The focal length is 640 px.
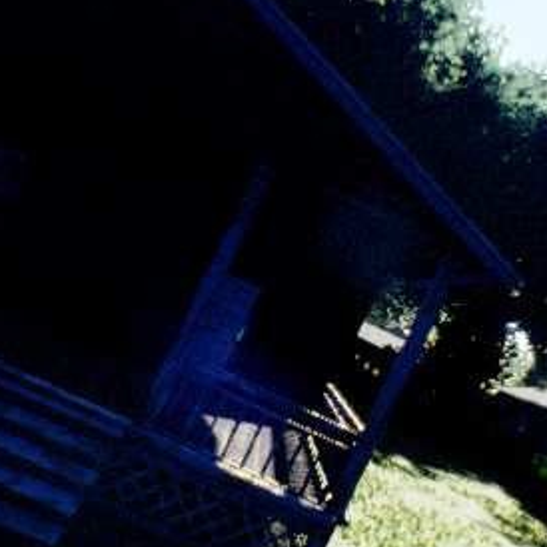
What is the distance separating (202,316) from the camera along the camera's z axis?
7520mm

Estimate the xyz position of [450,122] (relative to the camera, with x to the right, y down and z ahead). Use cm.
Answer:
(1105, -929, 3960)

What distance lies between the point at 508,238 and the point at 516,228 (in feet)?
13.3

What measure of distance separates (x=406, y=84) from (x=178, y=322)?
35604mm

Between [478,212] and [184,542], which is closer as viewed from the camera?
[184,542]

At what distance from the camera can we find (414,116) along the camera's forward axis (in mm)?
42324

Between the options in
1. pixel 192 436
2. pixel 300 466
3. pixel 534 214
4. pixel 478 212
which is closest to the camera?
pixel 192 436

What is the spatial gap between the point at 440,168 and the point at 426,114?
13.8 ft

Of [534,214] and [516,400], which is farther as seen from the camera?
[516,400]

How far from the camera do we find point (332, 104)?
300 inches

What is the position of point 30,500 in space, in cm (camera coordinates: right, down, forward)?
(-232, 219, 618)

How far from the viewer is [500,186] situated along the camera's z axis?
39793 millimetres

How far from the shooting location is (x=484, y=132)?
3889cm

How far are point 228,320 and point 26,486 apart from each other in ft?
21.2

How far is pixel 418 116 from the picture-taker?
1651 inches

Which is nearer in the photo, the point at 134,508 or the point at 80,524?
the point at 80,524

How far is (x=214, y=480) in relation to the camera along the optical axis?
7.54 metres

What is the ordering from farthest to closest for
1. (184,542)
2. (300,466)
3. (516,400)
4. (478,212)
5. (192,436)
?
1. (516,400)
2. (478,212)
3. (300,466)
4. (192,436)
5. (184,542)

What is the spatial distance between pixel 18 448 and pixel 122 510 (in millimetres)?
1555

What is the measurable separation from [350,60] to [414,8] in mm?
5929

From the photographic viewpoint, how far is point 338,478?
8199 millimetres

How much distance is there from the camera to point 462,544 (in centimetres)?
1356

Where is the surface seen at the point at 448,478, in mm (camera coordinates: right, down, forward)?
(6294, 7326, 22160)
